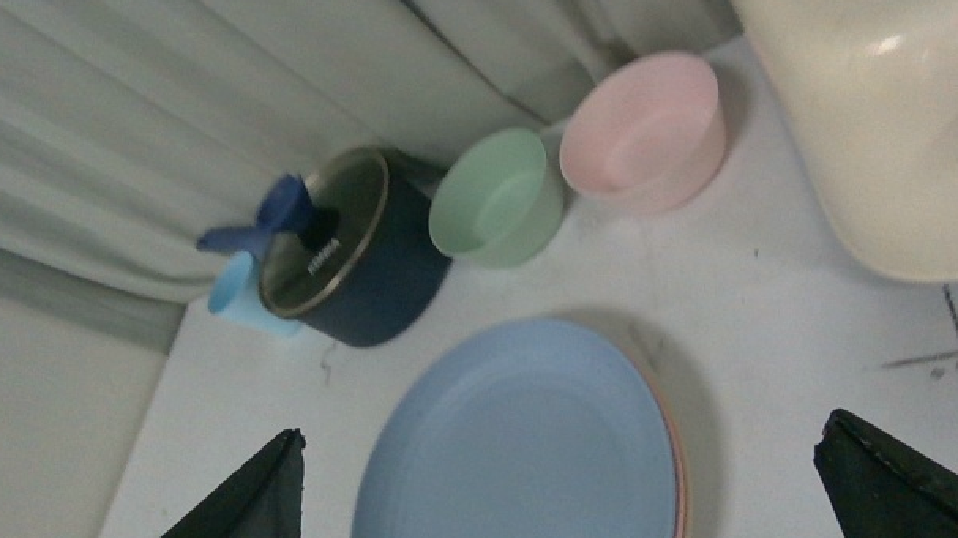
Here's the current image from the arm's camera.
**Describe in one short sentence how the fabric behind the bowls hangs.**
The fabric hangs in long, soft folds.

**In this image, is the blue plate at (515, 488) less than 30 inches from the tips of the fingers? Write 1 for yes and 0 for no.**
1

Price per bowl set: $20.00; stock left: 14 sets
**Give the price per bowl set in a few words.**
$20.00 per set

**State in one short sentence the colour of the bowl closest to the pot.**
The bowl closest to the pot is pale green.

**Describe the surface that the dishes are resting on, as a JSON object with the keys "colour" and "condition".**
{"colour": "white", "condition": "marked with dark scuffs"}

